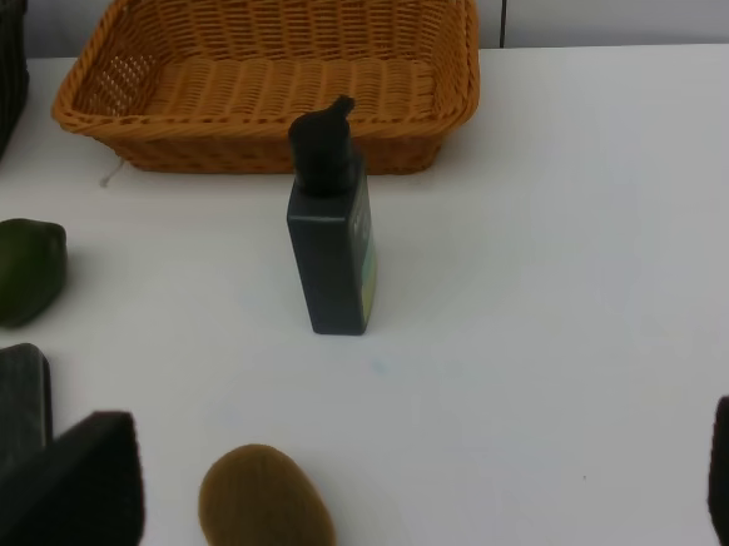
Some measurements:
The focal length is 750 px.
Q: How would you describe where the brown kiwi near 266,496 is, relative to the fingers, on all three gripper axes (centimeters)? Answer in JSON. Positive means right and down and forward.
A: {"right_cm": -6.6, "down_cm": 16.9, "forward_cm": 18.7}
Q: Compute the depth of the dark grey bottle near 332,236 in camera coordinates. In centimeters, please. Answer in JSON.
A: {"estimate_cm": 38.7}
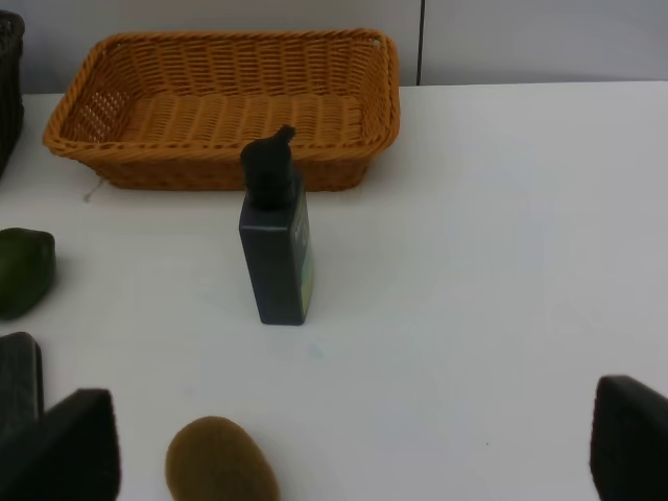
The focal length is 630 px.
Q: Compute the depth of the black eraser near 16,377 in camera coordinates. In centimeters, please. Answer in JSON.
A: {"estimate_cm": 42.1}
